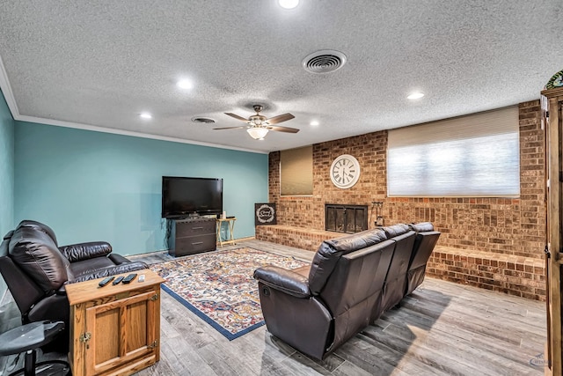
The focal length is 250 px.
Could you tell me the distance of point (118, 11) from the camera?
1675mm

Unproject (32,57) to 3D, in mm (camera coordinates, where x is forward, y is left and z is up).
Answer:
(2236, 2197, 1151)

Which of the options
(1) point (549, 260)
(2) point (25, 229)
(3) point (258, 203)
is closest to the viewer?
(1) point (549, 260)

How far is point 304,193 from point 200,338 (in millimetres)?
4646

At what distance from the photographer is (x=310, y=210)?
21.0 ft

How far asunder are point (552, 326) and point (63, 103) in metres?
5.24

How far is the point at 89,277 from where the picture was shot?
2.01m

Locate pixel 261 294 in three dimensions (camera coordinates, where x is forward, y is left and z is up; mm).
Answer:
(2312, 181, -973)

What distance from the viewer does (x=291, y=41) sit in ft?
6.58

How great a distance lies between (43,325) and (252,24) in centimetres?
247

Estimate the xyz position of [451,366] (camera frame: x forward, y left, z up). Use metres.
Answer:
(1.92, -1.29, -1.35)

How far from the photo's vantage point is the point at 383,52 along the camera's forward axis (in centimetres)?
217

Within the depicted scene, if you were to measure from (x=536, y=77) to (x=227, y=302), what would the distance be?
419 centimetres

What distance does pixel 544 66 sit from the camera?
2.40m

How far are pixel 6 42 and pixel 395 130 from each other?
5216mm

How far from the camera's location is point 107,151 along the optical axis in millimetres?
4793

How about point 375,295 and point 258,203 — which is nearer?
point 375,295

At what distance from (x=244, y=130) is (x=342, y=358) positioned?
13.2 ft

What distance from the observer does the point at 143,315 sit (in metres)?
1.89

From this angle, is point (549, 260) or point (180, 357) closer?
point (549, 260)

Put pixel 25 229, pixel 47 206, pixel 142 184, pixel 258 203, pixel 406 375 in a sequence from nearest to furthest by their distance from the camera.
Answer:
pixel 406 375
pixel 25 229
pixel 47 206
pixel 142 184
pixel 258 203

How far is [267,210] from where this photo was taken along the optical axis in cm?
709

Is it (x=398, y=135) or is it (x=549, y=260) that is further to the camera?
(x=398, y=135)
